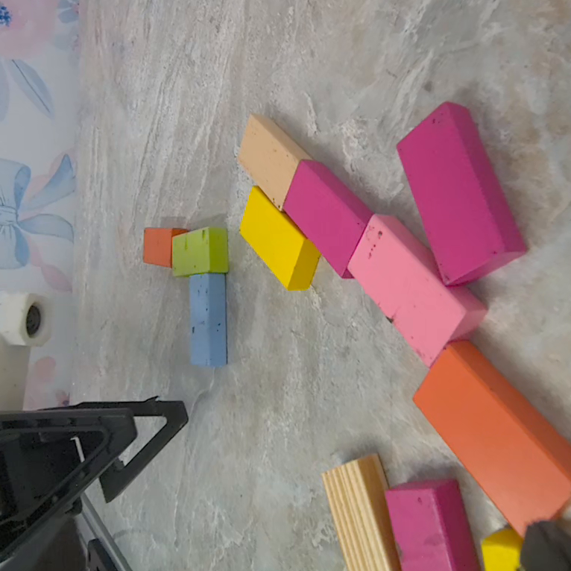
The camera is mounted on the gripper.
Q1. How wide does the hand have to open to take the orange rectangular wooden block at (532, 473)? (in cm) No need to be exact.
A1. 3 cm or so.

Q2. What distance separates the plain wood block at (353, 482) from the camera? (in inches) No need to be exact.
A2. 9 in or so.

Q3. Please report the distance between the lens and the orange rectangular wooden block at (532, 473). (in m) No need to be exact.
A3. Its depth is about 0.16 m.

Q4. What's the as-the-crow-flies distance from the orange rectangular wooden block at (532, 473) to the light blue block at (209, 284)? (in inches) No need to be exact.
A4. My estimate is 9 in.

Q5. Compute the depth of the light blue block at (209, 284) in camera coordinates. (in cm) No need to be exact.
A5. 35 cm or so.

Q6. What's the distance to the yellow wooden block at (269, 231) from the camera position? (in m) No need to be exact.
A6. I'd say 0.29 m.

